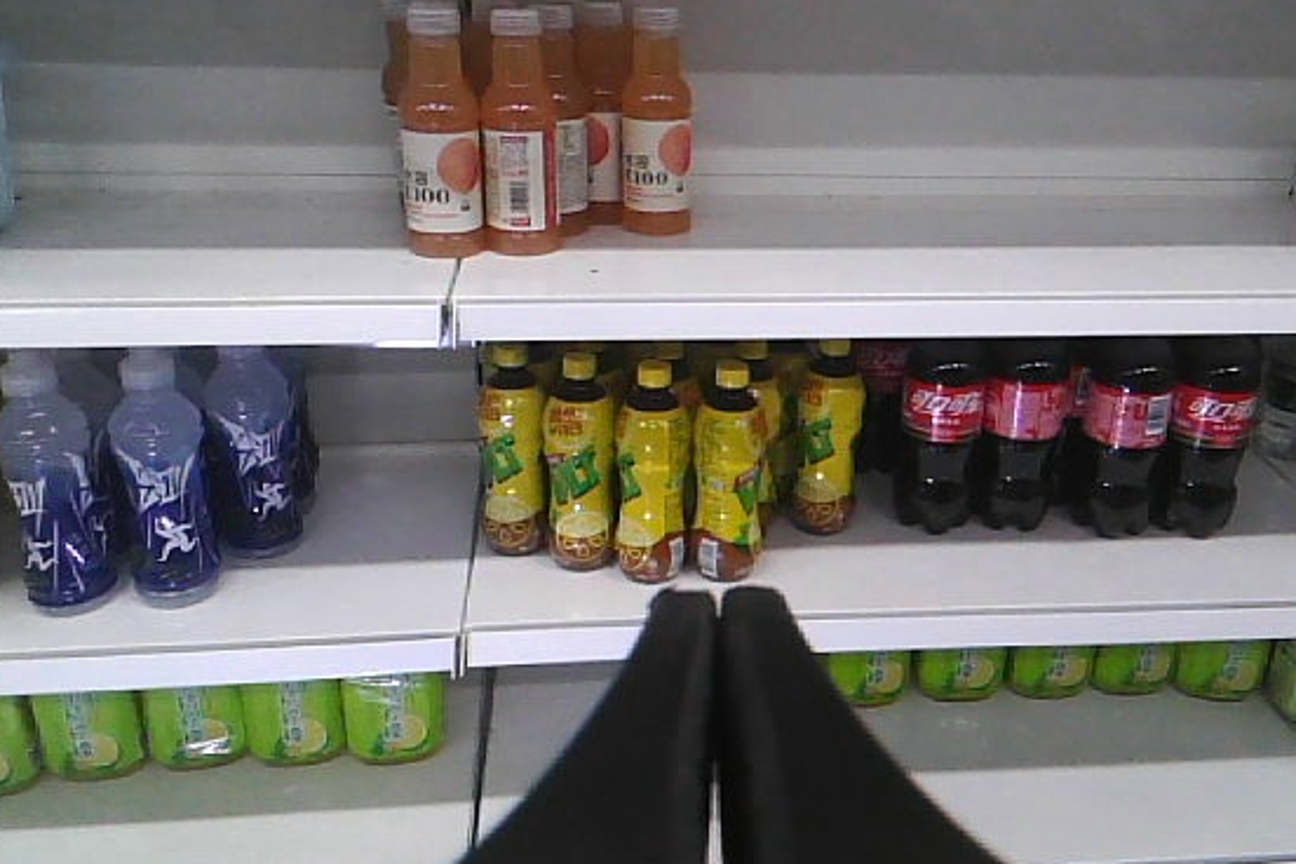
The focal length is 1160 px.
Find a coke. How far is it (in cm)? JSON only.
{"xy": [942, 407], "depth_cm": 110.1}
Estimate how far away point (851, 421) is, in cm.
110.6
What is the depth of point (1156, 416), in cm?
110.9
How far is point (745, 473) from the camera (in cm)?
102.3
